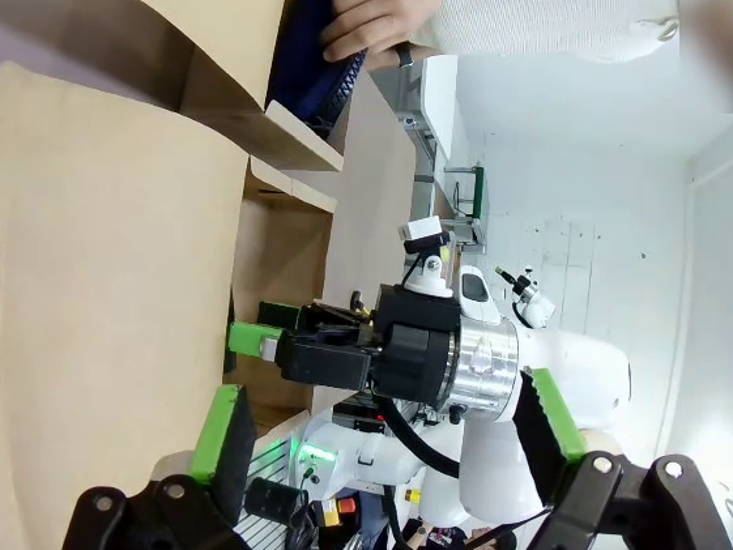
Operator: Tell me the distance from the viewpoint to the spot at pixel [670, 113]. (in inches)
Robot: ~98.1 in
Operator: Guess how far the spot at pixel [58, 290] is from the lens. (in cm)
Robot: ~18.8 cm
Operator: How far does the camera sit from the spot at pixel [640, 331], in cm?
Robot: ~300.8 cm
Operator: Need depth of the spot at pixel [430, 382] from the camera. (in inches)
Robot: ~14.1 in
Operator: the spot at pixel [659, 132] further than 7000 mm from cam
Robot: No
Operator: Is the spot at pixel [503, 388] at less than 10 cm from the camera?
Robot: No
